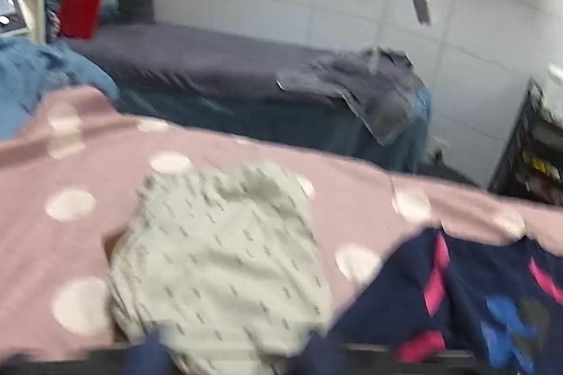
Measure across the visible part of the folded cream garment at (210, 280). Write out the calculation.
Actual size ≈ 21.4 cm
Edge pixels: (107, 285), (325, 275)
Apparent size = √((325 − 107)² + (285 − 275)²) = 218 px
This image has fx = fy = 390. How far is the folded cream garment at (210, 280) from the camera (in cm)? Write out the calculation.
Distance = focal length × actual size ÷ apparent size = 390 × 21.4 ÷ 218 = 38.3 cm
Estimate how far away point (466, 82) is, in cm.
128.2
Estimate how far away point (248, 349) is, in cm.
32.8
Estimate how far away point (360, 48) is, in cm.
146.6
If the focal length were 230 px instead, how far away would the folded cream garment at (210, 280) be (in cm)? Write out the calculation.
Distance = focal length × actual size ÷ apparent size = 230 × 21.4 ÷ 218 = 22.6 cm
